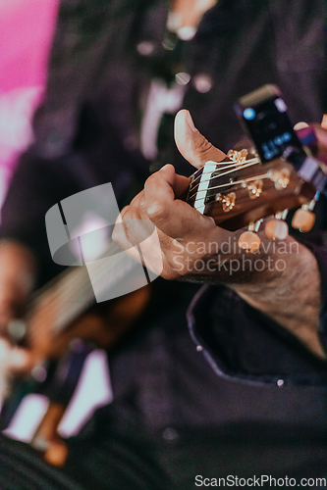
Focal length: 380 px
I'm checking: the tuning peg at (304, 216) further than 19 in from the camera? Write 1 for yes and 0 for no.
0
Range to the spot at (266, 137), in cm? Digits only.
27.1
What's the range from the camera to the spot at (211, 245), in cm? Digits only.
35.6
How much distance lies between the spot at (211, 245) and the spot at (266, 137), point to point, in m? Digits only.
0.118
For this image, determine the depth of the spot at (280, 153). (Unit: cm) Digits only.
27.0
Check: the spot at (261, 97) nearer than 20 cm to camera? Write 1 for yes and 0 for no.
0
